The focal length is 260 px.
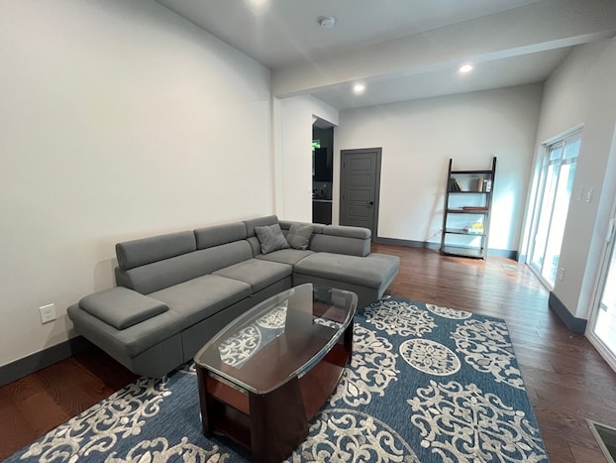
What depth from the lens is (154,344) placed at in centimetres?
167

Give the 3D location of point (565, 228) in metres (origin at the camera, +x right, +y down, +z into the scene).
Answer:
(2.83, -0.03, 2.85)

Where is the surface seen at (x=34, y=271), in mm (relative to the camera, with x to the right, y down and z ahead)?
(-1943, 281, 1865)

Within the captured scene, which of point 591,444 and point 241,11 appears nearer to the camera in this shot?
point 591,444

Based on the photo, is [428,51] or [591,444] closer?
[591,444]

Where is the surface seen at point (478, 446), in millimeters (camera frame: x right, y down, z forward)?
(880, 1106, 1349)

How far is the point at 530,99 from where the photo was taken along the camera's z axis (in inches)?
169

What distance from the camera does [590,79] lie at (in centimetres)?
257

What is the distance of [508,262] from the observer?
14.8 feet

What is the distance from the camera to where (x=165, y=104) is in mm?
2571

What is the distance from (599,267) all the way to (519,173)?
2.85m

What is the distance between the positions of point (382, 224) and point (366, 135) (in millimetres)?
1968

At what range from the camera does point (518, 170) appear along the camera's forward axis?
452 centimetres

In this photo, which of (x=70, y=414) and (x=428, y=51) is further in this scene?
(x=428, y=51)

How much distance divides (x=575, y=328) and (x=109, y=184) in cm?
433

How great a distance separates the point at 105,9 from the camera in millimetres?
2068

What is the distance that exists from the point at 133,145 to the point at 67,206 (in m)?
0.73

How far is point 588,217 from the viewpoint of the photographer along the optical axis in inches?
94.7

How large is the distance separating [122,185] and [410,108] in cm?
505

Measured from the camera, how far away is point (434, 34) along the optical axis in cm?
271

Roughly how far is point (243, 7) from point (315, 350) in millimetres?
2993

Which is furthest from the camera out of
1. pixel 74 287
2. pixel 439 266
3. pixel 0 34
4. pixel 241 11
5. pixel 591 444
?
pixel 439 266

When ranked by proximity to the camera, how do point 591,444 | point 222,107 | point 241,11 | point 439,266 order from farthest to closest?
point 439,266 > point 222,107 > point 241,11 > point 591,444
